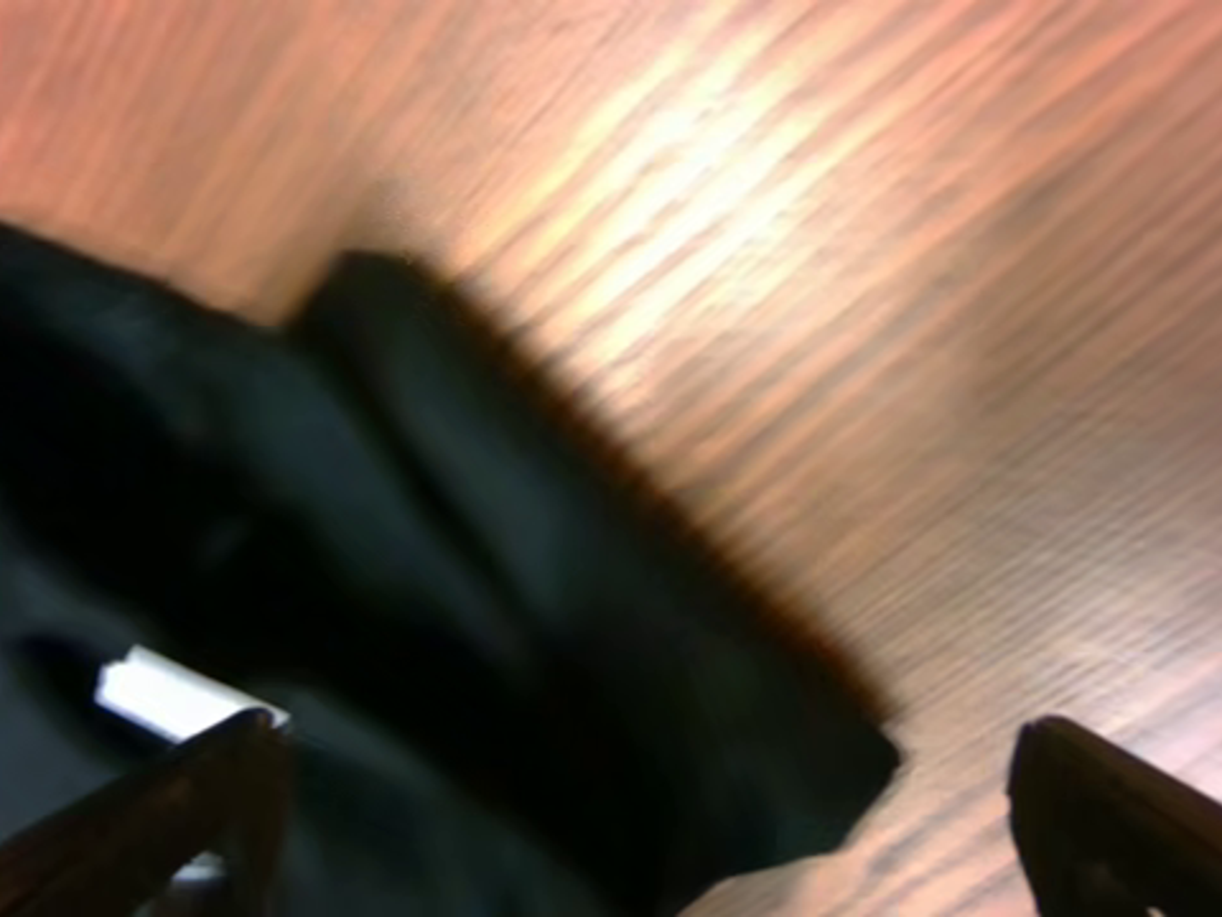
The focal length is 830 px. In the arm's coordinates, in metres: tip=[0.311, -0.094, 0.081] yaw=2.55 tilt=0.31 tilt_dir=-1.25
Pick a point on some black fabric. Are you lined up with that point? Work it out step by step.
Black fabric: pixel (294, 505)
Spot straight below the gripper: (752, 519)
Offset right in the image ≈ -0.108 m
Offset up in the image ≈ -0.003 m
Image right, in the arm's axes = (cos(yaw), sin(yaw)) = (cos(2.55), sin(2.55)) = (-0.830, 0.558)
Image up, in the arm's axes = (-sin(yaw), cos(yaw)) = (-0.558, -0.830)
Move = offset right * image right + offset up * image up = -0.108 * (-0.830, 0.558) + (-0.003) * (-0.558, -0.830) = (0.091, -0.058) m
New position = tip + move = (0.311, -0.094) + (0.091, -0.058) = (0.402, -0.152) m
Length of the move = sqrt(0.091^2 + (-0.058)^2) = 0.108 m
Lined up (within 0.02 m)? 0.108 >= 0.02, so no
